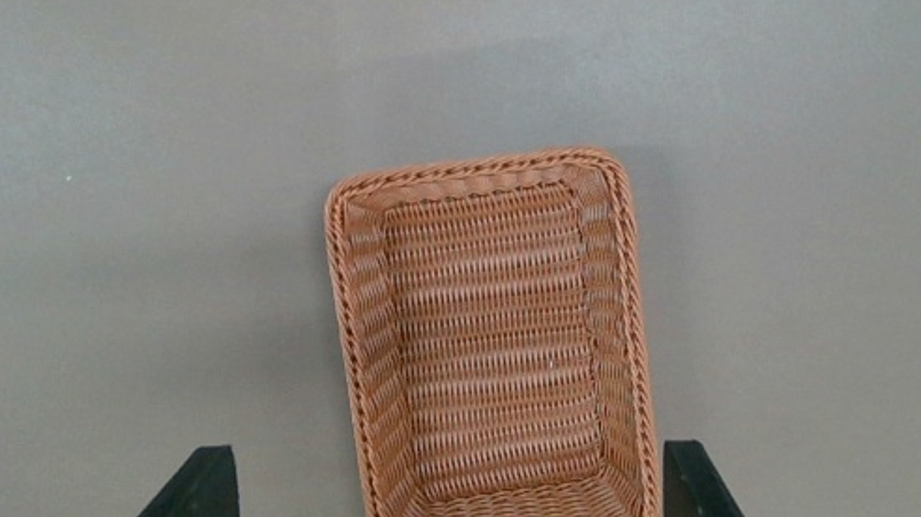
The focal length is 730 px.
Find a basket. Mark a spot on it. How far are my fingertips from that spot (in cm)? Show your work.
Where the fingertips would meet: at (450, 456), depth: about 16.4 cm
Basket: at (487, 274), depth: about 64.1 cm
Ahead = object depth - fingertip depth = 64.1 - 16.4 = 47.7 cm
Right of the fingertips: about 0.1 cm
Down from the fingertips: about 1.3 cm
Distance = sqrt(ahead^2 + right^2 + down^2) = sqrt(47.7^2 + 0.1^2 + 1.3^2) = 47.7 cm
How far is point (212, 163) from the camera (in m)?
0.635
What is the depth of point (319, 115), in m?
0.630
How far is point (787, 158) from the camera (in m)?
0.628
